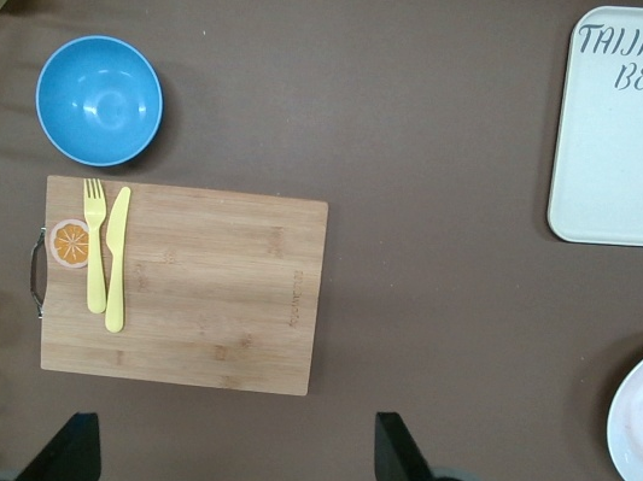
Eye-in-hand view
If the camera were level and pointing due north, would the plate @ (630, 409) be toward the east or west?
east
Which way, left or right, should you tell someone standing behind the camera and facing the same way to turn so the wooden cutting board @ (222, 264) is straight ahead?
left
